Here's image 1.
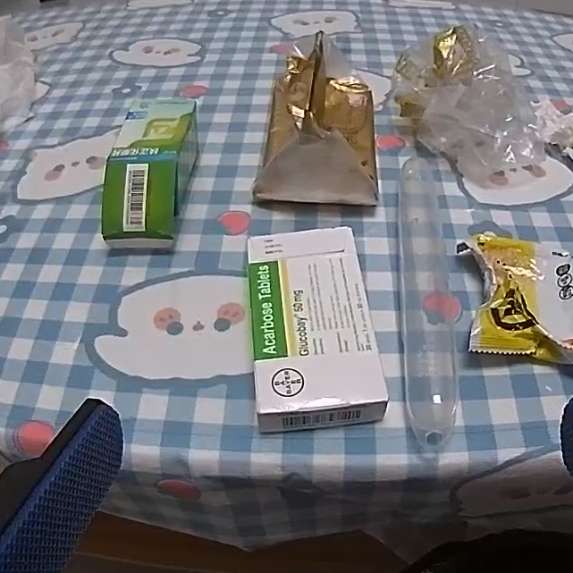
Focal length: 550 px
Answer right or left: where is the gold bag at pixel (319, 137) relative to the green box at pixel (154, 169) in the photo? right
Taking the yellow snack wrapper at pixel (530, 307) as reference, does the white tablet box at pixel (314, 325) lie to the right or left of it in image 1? left
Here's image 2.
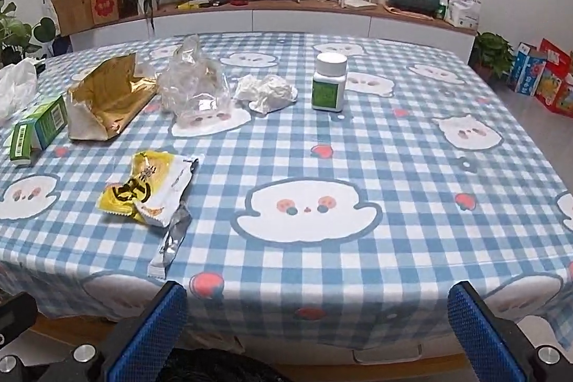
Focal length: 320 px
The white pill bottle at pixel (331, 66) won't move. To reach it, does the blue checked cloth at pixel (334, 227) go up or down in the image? up
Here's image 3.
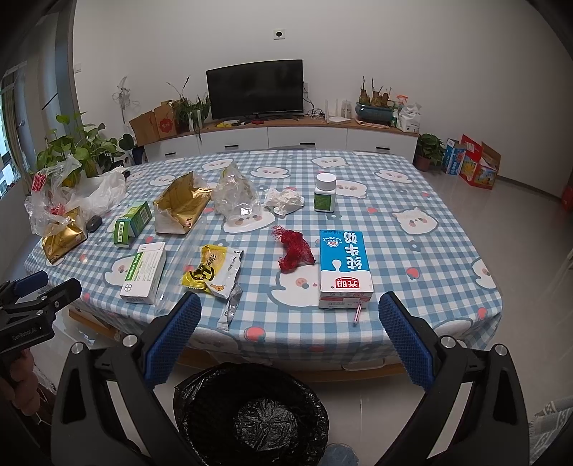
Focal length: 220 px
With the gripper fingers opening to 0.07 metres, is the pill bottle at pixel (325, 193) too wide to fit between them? no
